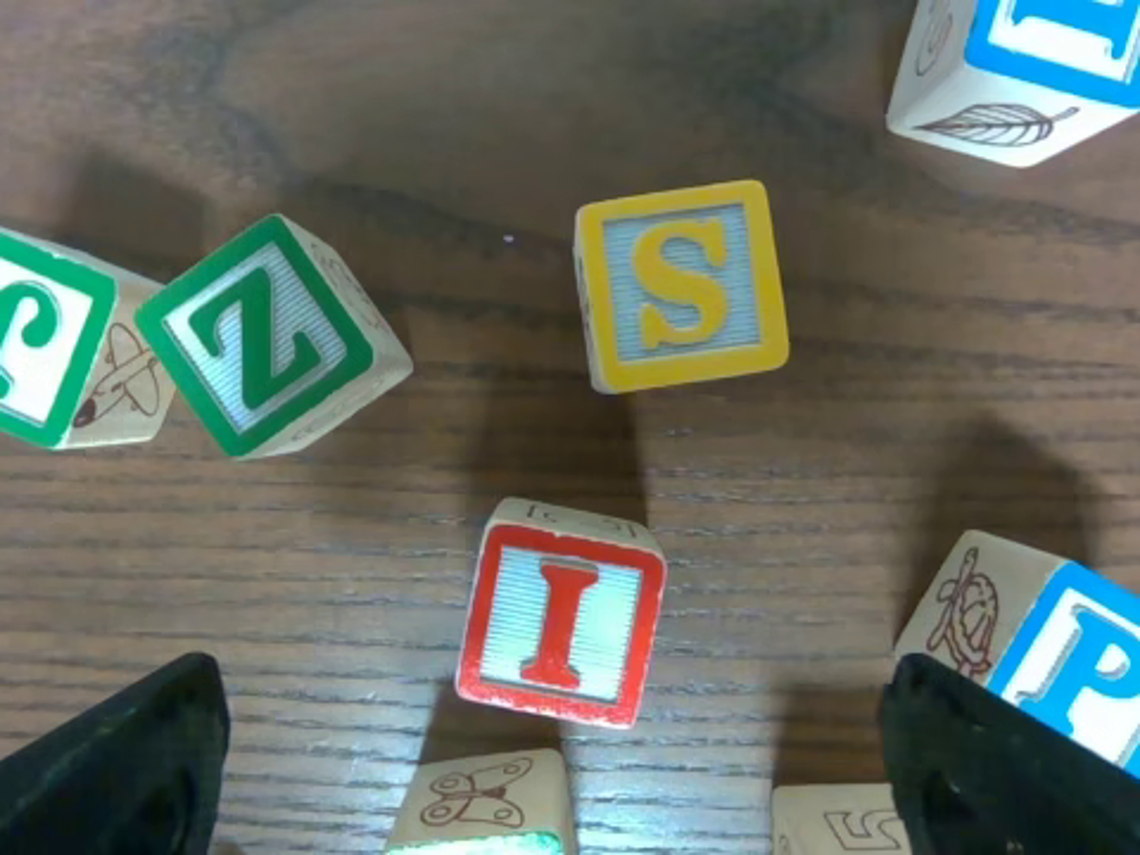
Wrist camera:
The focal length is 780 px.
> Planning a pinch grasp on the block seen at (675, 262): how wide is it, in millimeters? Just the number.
31
